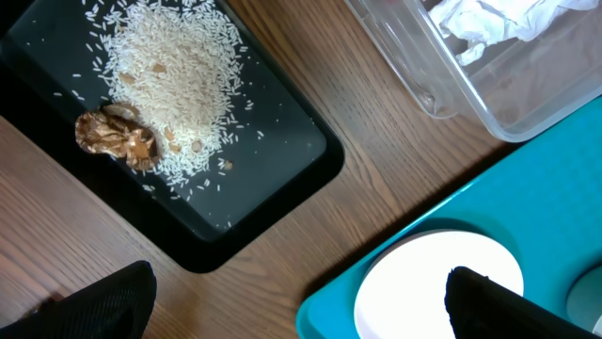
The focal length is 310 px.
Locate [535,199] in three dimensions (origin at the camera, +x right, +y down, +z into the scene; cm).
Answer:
(24.7, 3.0, 32.0)

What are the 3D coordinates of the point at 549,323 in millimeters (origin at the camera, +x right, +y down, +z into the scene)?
(50, 31, 61)

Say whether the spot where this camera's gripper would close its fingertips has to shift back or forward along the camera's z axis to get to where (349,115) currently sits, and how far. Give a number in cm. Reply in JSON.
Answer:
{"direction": "forward", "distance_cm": 18.9}

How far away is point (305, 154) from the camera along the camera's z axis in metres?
0.29

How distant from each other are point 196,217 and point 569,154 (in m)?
0.38

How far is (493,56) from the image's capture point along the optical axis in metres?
0.27

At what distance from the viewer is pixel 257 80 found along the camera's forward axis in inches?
10.60

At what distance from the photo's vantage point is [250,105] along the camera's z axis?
27.6cm

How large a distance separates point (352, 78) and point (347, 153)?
0.07 meters

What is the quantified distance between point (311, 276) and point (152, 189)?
0.628 feet

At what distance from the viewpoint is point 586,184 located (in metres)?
0.32

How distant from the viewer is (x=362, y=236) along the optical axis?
329mm

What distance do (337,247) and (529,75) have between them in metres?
0.25

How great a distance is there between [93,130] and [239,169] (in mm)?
125

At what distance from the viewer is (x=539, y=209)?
32.4cm

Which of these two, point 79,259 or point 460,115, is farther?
point 79,259

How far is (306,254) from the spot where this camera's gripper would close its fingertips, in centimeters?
24.5

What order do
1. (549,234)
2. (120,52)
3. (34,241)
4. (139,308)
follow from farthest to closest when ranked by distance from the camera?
(549,234) → (34,241) → (120,52) → (139,308)

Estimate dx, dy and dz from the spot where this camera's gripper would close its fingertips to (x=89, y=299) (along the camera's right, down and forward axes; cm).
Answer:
(-4.6, -0.5, -2.8)

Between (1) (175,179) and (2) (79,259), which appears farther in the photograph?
(2) (79,259)

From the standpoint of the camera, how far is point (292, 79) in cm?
27.1

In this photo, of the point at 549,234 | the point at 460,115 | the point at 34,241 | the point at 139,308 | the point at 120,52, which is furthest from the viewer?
the point at 549,234

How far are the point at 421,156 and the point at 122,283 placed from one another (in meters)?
0.28

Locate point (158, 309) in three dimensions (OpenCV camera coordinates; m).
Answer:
(-0.166, 0.159, 0.349)

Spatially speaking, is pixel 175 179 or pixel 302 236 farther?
pixel 302 236

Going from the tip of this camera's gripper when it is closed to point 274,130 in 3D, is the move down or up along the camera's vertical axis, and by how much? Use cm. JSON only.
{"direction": "up", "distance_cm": 7.1}

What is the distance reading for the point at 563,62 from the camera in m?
0.28
